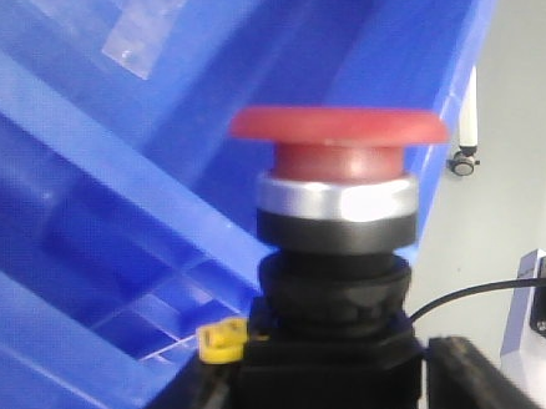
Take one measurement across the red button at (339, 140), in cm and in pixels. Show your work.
Physical span ≈ 1.2 cm
Opposite edges: (339, 107), (339, 182)
Apparent span = 182 - 107 = 75 px
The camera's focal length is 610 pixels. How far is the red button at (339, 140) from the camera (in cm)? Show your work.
Depth = focal length * physical span / apparent span = 610 * 1.2 / 75 = 9.8 cm
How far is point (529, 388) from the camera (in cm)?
49.4
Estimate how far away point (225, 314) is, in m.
0.226
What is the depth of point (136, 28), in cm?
39.7
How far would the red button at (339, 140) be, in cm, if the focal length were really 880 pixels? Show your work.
Depth = focal length * physical span / apparent span = 880 * 1.2 / 75 = 14.1 cm
